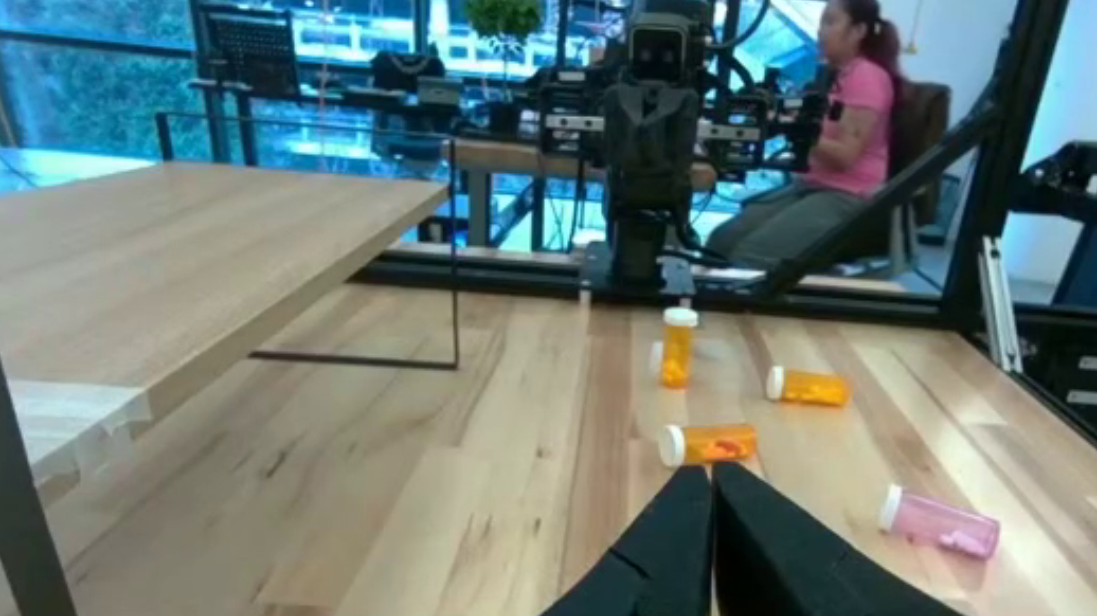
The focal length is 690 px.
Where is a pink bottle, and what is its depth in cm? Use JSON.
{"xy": [918, 517], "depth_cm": 40.2}
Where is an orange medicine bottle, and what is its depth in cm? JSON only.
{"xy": [672, 354], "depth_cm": 57.1}
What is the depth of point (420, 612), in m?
0.320
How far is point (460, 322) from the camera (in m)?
0.669
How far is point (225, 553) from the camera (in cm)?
34.3
